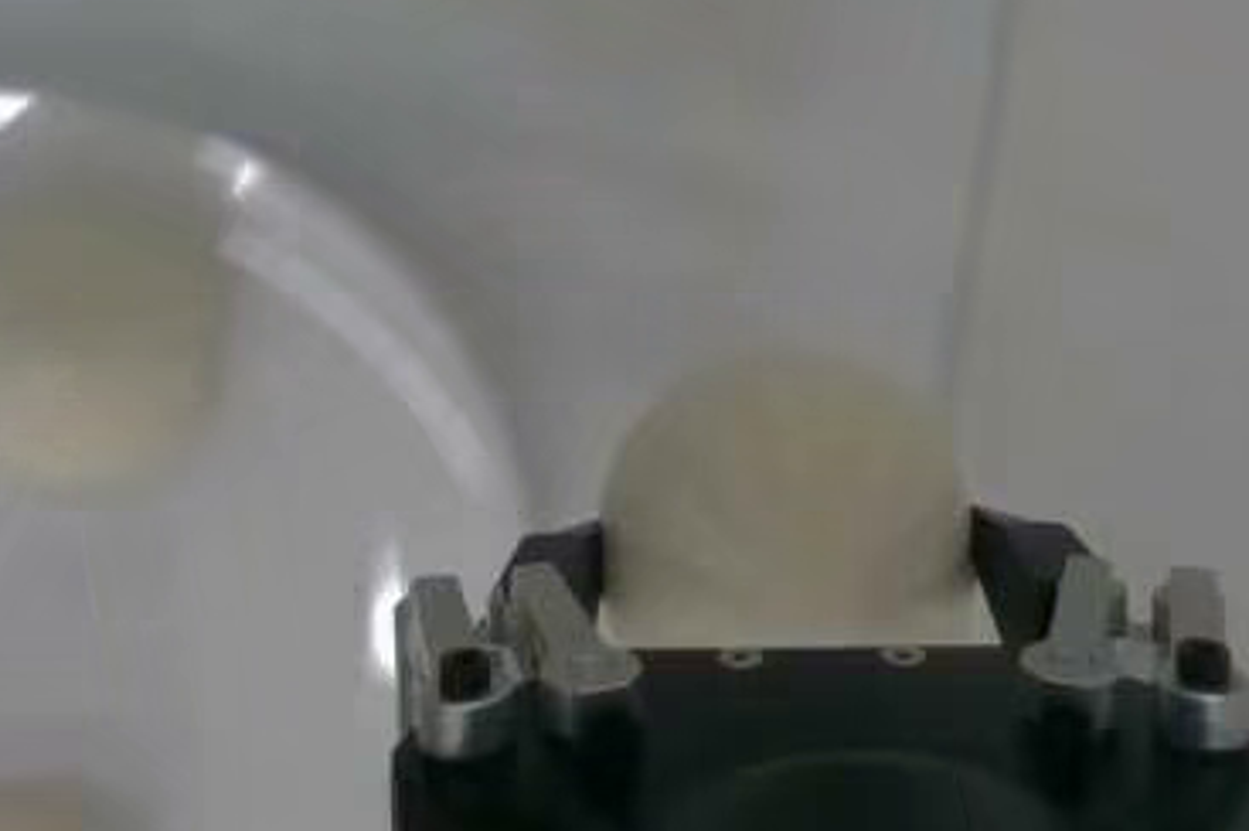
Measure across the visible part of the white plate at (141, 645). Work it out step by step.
Physical size: about 19.8 cm
Edges: (83, 110), (83, 774)
Size in the image = 774 - 110 = 664 px
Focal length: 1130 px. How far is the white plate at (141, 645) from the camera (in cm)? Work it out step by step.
Distance from the camera = focal length * physical size / size in the image = 1130 * 19.8 / 664 = 33.7 cm
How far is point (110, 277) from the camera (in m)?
0.336
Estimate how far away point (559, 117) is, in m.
0.407
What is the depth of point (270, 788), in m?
0.356
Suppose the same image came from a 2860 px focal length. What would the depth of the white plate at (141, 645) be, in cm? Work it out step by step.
Distance from the camera = focal length * physical size / size in the image = 2860 * 19.8 / 664 = 85.3 cm
